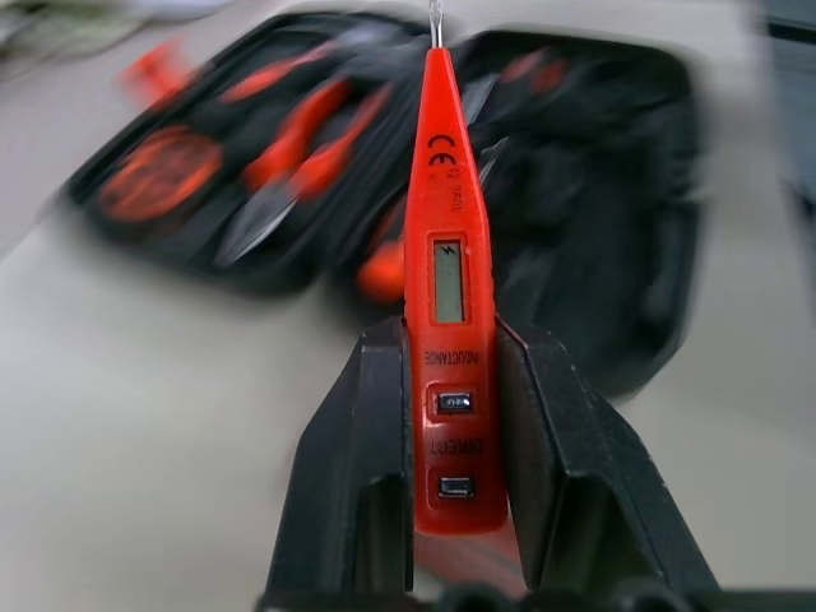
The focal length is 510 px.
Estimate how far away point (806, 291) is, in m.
0.21
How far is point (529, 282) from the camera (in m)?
0.20
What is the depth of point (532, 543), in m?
0.07
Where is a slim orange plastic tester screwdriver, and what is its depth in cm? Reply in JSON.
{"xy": [449, 307], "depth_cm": 8.8}
